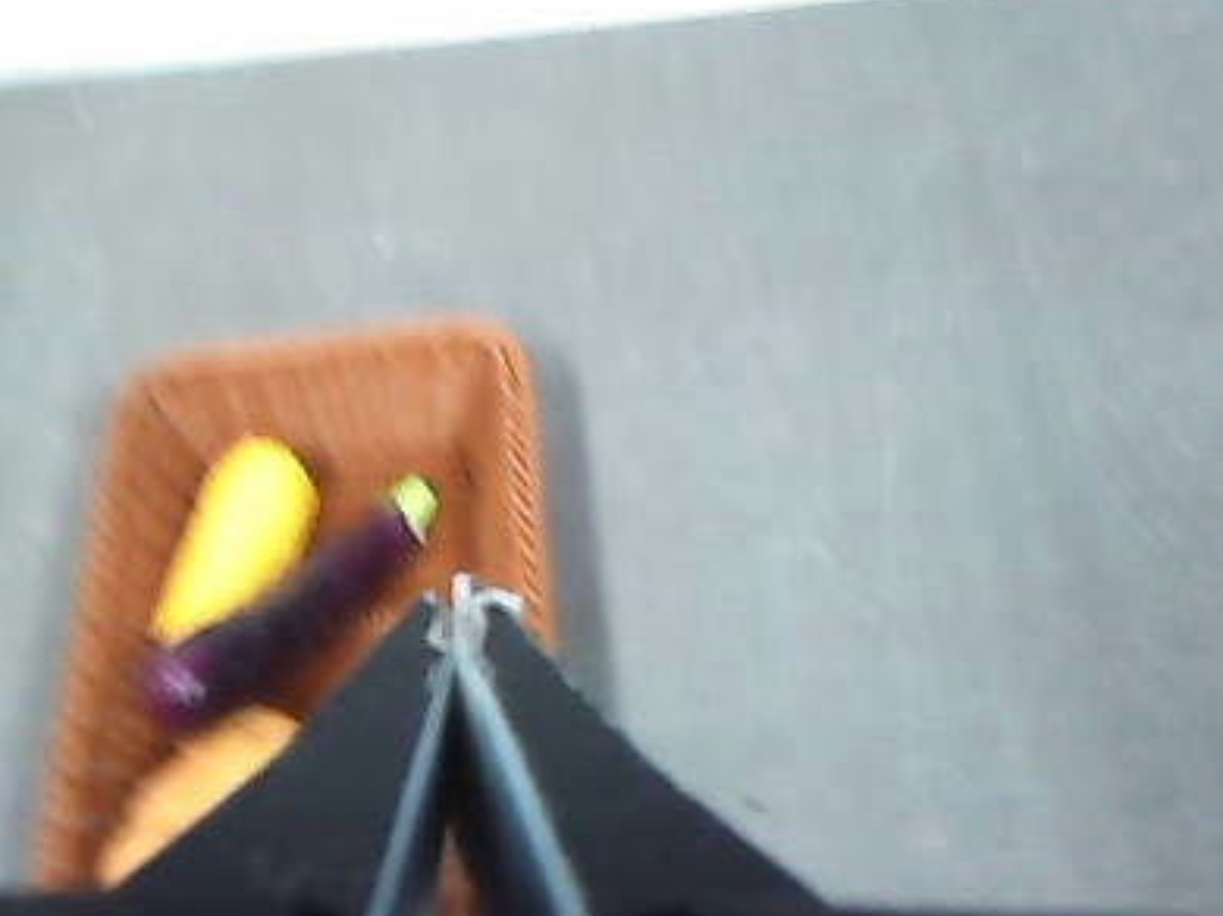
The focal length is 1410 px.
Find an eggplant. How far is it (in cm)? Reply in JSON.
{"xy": [239, 657], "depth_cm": 53.6}
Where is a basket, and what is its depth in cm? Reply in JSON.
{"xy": [371, 406], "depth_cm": 66.2}
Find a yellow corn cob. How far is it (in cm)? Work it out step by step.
Location: (246, 531)
Opposite edges: (187, 529), (286, 568)
Size in the image = sqrt((286 - 187)**2 + (568 - 529)**2) = 106 px
True size ~ 4.7 cm
Distance = focal length * true size / size in the image = 1410 * 4.7 / 106 = 62.5 cm
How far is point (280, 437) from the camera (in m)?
0.671
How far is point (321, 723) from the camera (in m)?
0.100
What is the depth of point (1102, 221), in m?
0.730
